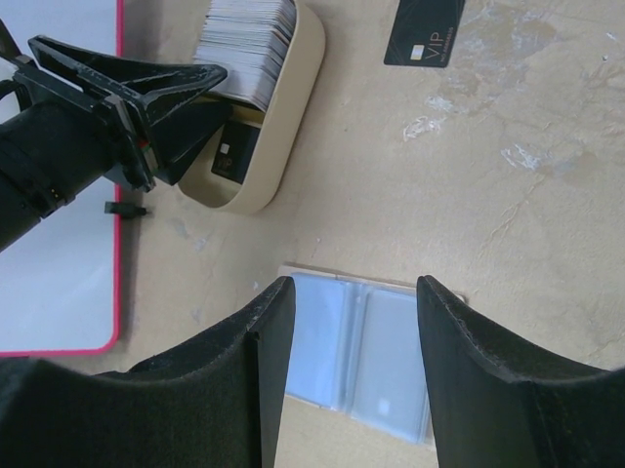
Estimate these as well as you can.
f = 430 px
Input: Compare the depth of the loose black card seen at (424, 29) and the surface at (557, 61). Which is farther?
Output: the loose black card seen at (424, 29)
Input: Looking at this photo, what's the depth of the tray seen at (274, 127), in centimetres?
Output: about 34.1 centimetres
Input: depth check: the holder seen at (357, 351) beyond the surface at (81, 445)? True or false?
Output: true
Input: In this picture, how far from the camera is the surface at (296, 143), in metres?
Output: about 0.370 metres
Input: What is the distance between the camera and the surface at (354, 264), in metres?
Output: about 0.322 metres
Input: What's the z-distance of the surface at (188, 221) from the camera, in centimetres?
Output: about 44.8 centimetres
